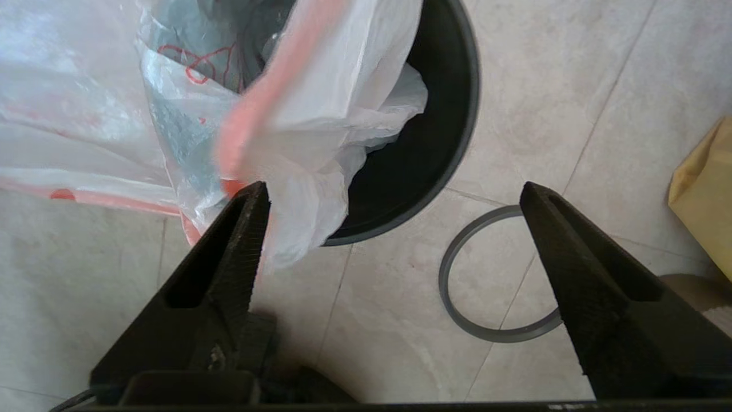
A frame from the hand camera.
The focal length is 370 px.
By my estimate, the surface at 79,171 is 50.0 cm from the camera.
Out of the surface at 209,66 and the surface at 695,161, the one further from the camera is the surface at 695,161.
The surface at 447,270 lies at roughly 63.2 cm from the camera.
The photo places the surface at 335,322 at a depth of 66.9 cm.
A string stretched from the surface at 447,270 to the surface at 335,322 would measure 22.3 cm.
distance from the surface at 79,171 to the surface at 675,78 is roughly 86.1 cm
